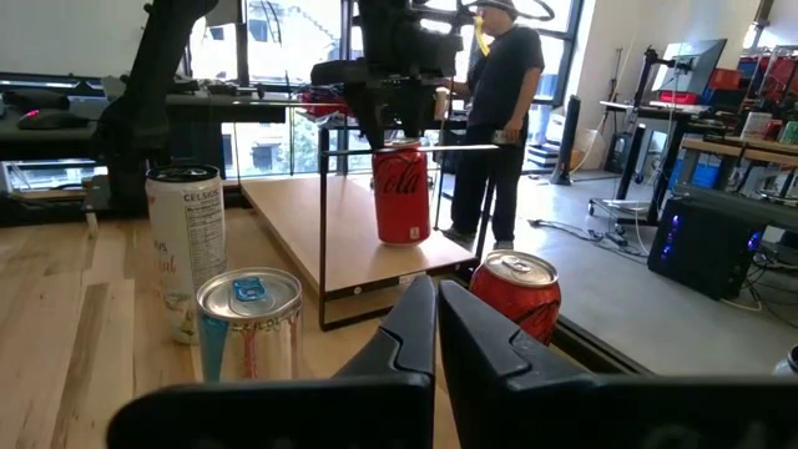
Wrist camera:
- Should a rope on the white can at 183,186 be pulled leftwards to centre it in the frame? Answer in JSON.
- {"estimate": "no"}
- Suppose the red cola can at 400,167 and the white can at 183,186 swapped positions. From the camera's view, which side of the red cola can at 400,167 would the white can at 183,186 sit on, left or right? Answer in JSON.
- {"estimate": "right"}
